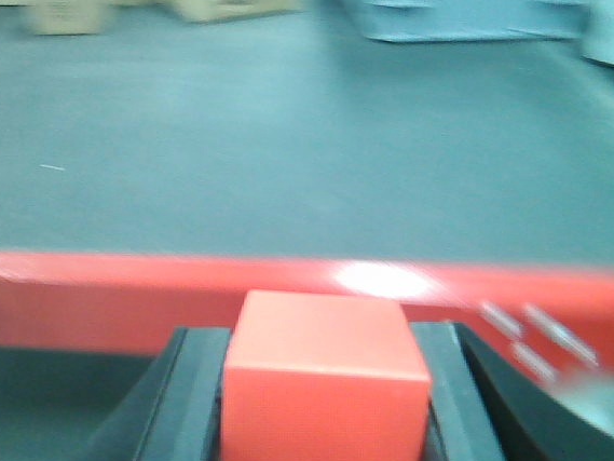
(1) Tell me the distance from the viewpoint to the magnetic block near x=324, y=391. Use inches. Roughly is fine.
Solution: About 3 in
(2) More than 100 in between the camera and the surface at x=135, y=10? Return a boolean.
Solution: False
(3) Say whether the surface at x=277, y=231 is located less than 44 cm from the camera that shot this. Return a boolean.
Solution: False
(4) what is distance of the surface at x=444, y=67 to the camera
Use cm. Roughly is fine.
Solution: About 93 cm
